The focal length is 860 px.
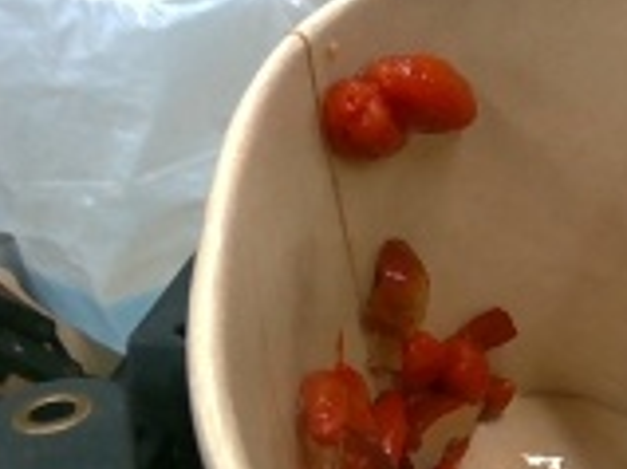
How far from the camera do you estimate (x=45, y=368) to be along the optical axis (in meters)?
0.361

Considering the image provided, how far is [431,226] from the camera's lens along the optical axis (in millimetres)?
130

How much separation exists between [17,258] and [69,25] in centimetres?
11.1

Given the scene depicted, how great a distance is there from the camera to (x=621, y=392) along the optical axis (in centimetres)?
15.6

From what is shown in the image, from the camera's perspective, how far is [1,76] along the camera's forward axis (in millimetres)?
263

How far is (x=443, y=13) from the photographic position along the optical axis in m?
0.101

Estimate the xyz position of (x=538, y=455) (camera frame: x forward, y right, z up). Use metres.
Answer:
(0.152, 0.041, -0.040)

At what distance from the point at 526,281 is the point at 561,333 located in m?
0.015

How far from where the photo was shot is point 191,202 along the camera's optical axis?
0.274 metres

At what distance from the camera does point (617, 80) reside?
109 mm

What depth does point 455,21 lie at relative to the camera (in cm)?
10.3

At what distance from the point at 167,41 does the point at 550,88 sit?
0.505ft

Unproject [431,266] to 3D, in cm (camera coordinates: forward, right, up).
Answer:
(13.7, 1.9, -0.5)

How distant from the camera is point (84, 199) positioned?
27.6 centimetres

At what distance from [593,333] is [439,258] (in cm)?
3.8

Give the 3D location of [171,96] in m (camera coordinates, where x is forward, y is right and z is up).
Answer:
(0.255, -0.039, 0.040)

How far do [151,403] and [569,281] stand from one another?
87mm
